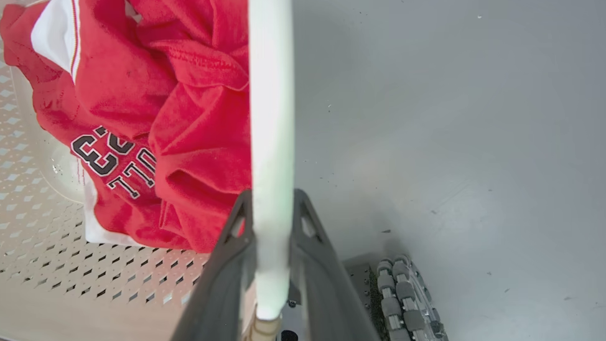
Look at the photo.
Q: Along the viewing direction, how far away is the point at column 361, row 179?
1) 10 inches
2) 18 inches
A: 2
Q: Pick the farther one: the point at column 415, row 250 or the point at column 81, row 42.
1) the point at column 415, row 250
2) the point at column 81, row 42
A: 1
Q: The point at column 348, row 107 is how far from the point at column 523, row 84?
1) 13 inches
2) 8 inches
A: 2
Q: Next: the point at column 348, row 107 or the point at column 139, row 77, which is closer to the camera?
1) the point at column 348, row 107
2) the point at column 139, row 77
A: 2
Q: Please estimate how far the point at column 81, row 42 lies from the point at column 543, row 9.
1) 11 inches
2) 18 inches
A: 2
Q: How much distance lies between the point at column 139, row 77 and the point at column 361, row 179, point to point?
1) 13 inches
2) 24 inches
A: 1
